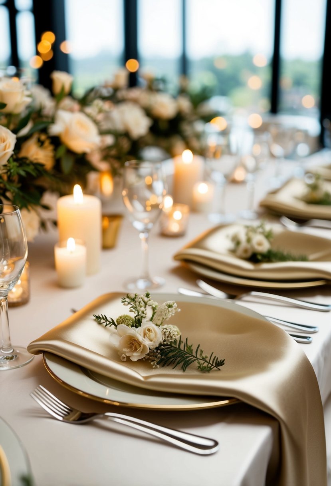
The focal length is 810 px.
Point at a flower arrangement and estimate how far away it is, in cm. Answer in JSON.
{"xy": [154, 335], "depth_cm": 89.6}
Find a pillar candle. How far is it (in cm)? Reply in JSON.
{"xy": [81, 224], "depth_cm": 124.7}
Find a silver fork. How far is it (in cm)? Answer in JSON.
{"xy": [126, 420], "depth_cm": 81.8}
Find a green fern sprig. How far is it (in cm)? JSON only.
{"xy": [187, 357], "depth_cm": 90.8}
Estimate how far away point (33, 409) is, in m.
0.863
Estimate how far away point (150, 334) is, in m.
0.896
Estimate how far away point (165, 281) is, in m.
1.220
